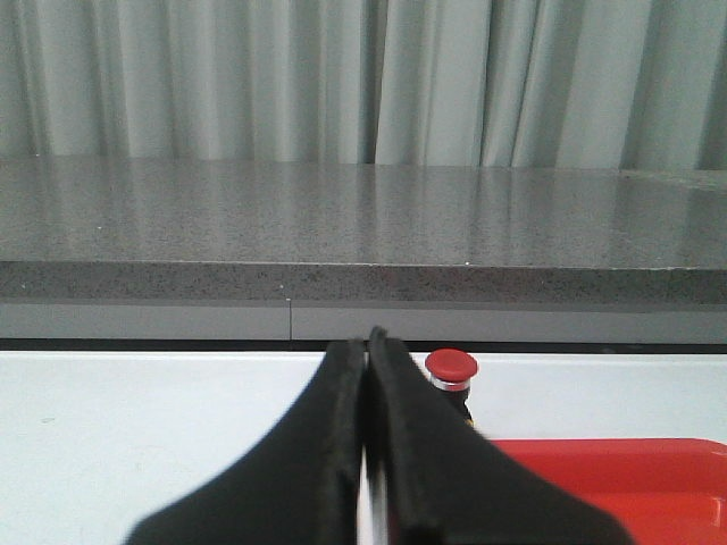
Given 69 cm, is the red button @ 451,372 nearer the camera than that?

Yes.

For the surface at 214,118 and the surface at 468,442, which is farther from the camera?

surface at 214,118

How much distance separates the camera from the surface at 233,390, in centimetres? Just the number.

50.4

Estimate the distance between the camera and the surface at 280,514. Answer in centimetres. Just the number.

6.1

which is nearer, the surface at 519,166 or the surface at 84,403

surface at 84,403

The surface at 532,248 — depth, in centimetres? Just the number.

61.0

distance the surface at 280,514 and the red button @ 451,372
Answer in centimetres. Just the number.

34.9

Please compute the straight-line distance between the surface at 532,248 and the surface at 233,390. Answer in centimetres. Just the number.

34.4

